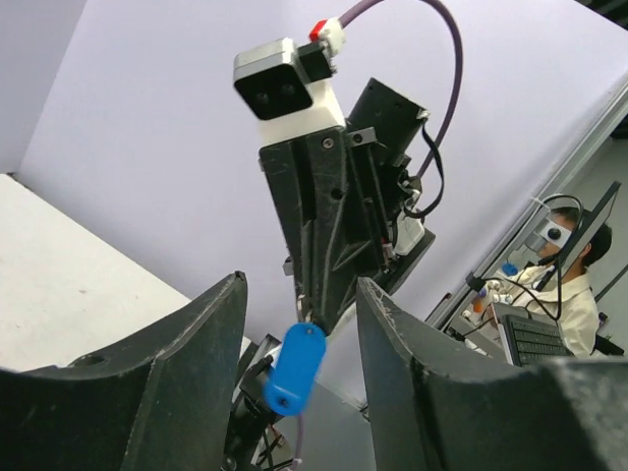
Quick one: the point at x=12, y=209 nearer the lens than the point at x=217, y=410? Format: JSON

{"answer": false}

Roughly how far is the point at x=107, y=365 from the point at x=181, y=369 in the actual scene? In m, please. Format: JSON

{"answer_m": 0.016}

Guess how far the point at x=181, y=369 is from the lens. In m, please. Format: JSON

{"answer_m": 0.081}

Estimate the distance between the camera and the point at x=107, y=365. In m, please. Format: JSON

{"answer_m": 0.069}

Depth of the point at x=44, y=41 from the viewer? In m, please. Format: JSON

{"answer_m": 0.830}

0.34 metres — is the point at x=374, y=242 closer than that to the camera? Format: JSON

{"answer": true}

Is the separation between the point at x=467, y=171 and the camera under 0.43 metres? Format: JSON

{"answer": false}

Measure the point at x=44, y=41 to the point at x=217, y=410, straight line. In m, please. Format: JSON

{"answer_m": 1.010}

